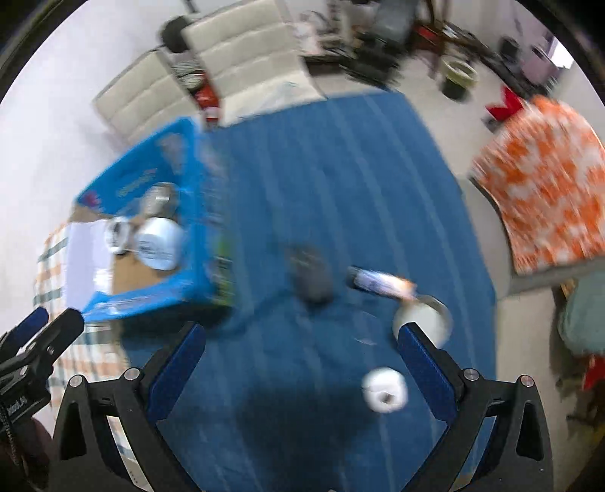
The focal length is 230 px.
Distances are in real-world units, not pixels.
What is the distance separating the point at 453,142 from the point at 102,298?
161.2 cm

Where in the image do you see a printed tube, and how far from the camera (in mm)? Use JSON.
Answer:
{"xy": [378, 284], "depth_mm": 254}

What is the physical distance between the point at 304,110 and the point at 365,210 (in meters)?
0.209

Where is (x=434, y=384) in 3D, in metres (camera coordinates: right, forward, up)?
(0.050, 0.067, -0.048)

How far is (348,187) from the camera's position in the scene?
0.956 feet

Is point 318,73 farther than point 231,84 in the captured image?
Yes

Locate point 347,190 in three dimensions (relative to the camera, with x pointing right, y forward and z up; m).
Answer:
(0.062, 0.291, 0.086)

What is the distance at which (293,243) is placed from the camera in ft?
0.947

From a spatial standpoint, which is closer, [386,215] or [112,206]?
[386,215]

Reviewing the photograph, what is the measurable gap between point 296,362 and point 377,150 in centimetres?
30.2

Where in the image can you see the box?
(151, 299)

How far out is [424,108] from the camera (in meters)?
1.091

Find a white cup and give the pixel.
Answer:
[422, 322]

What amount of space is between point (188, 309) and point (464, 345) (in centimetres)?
37.0

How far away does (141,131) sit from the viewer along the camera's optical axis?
0.778 metres

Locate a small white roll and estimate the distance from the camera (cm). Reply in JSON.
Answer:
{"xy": [386, 390], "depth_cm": 21.6}

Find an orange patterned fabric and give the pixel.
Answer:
[548,182]

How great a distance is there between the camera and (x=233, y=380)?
0.867 feet

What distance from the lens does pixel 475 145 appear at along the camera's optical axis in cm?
97.6

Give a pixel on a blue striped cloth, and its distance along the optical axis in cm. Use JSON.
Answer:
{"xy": [340, 170], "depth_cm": 29.9}

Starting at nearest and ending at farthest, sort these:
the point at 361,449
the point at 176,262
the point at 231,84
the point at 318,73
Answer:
the point at 361,449 → the point at 176,262 → the point at 231,84 → the point at 318,73

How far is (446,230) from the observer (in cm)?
25.5

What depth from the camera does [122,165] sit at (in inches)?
10.83
